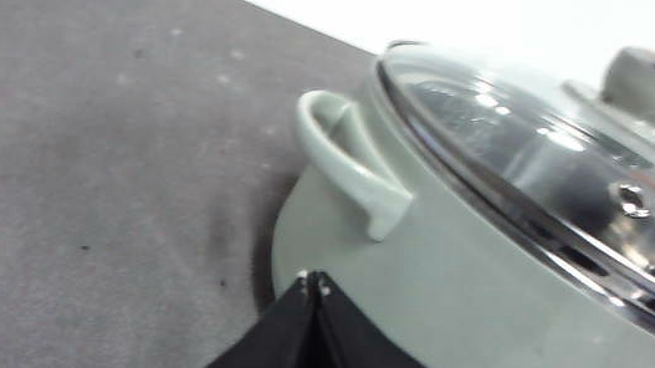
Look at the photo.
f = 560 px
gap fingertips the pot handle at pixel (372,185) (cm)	8.5
